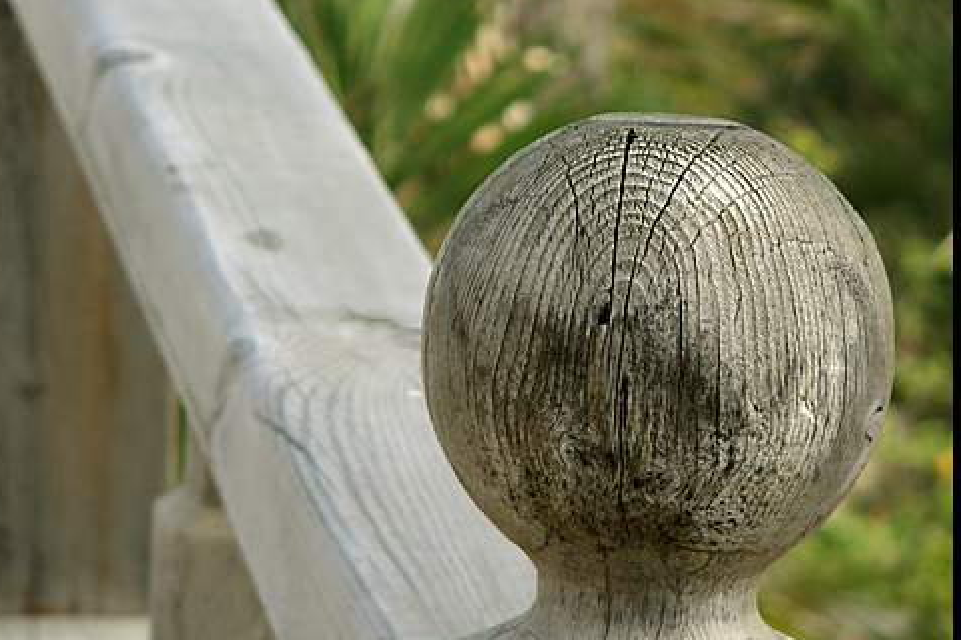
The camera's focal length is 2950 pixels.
The range from the camera to the sphere-shaped post cap seen at (657, 352) is 67.3 cm.
The wooden beam seen at (247, 259) appears at a camera distance of 95.3 cm.
In the real scene, the wooden beam seen at (247, 259) and the sphere-shaped post cap seen at (657, 352) are separated by 30.1 cm, point to point.
